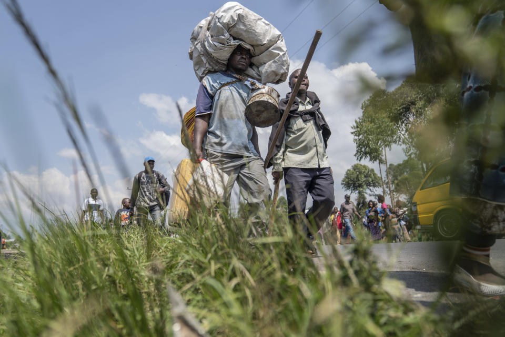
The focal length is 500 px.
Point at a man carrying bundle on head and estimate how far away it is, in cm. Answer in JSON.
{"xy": [229, 95], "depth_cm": 437.5}
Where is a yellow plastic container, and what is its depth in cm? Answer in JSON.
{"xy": [180, 191], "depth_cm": 357.2}
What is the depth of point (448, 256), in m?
1.901
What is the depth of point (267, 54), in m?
4.697
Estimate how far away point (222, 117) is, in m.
4.350
